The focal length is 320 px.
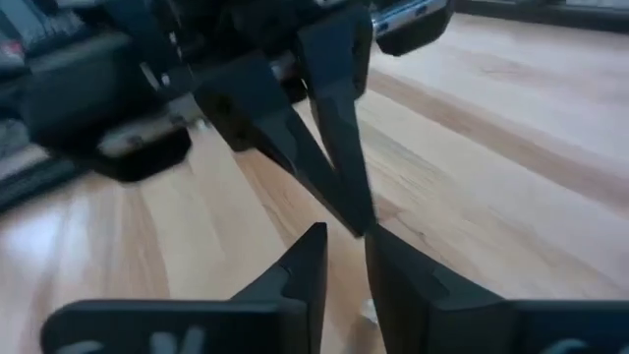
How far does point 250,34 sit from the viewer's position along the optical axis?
0.386ft

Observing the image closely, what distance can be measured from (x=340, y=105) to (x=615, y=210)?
18.9 cm

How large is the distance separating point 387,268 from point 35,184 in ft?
1.489

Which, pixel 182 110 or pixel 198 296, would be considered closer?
pixel 182 110

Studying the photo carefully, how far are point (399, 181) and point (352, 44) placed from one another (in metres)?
0.151

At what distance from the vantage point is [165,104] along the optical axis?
12.1cm

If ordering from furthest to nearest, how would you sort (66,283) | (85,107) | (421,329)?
(66,283) > (85,107) > (421,329)

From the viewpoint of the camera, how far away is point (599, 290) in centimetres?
16.0

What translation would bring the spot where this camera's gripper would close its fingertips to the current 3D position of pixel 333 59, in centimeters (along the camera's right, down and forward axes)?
(-0.4, -6.3, 1.0)

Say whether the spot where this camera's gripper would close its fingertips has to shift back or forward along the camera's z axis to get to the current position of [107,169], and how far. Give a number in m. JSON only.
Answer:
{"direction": "forward", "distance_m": 0.040}

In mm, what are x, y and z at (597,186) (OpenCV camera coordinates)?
(182, 5, 204)

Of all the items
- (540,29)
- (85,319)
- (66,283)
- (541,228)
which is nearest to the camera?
(85,319)

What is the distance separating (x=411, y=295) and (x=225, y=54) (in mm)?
102

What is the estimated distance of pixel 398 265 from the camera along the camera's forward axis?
0.074 metres

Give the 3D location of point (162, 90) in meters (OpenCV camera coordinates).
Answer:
(-0.057, -0.033, 0.119)

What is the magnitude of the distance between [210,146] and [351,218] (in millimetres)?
287

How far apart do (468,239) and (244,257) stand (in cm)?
15.3

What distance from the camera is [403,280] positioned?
0.232 ft

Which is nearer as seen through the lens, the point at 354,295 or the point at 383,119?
the point at 354,295

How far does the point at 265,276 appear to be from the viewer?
68 mm

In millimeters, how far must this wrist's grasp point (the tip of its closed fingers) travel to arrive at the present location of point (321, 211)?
140

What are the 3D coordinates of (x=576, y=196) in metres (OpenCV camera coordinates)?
(0.167, 0.011, 0.203)

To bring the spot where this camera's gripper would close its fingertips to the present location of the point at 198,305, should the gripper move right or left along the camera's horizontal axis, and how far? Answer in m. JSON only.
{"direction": "left", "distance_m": 0.024}

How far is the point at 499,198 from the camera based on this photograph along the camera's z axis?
0.709 feet

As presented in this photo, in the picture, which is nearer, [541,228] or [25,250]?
[541,228]

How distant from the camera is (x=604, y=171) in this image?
211 mm

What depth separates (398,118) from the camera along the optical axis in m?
0.315
